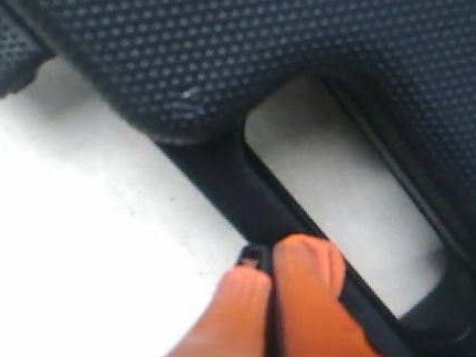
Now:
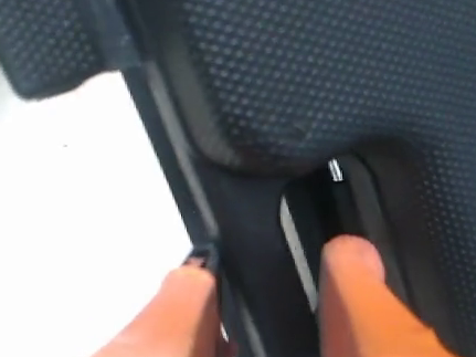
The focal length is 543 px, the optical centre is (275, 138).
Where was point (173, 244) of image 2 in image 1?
[59, 303]
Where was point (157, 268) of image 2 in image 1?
[34, 333]
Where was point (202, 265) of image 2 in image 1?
on the gripper
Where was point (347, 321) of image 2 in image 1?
on the gripper
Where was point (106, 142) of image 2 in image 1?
out of view
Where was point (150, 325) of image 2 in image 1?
on the gripper
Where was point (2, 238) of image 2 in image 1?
out of view
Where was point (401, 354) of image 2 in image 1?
on the gripper
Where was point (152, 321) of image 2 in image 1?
on the gripper
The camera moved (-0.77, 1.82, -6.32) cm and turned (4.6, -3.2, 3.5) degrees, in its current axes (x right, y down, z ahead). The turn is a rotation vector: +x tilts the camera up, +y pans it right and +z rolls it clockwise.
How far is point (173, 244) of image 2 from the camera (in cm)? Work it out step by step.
In image 1: (59, 303)
Lens distortion: small
Corrected for the turn = (59, 303) rotated by (-4.6, 3.2, -3.5) degrees = (100, 360)
Disparity in y = 360 - 244 = 116 px
Pixels from centre = 360 - 138 = 222 px
Depth = (focal length * move down - pixels from centre * move ahead) / disparity = (543 * 1.82 - 222 * (-6.32)) / 116 = (988.26 - (-1403.04)) / 116 = 2391.3 / 116 = 20.6 cm
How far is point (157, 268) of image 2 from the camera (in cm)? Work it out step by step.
In image 1: (34, 333)
Lens distortion: small
Corrected for the turn = (34, 333) rotated by (-4.6, 3.2, -3.5) degrees = (76, 392)
Disparity in y = 392 - 268 = 124 px
Pixels from centre = 392 - 138 = 254 px
Depth = (focal length * move down - pixels from centre * move ahead) / disparity = (543 * 1.82 - 254 * (-6.32)) / 124 = (988.26 - (-1605.28)) / 124 = 2593.54 / 124 = 20.9 cm
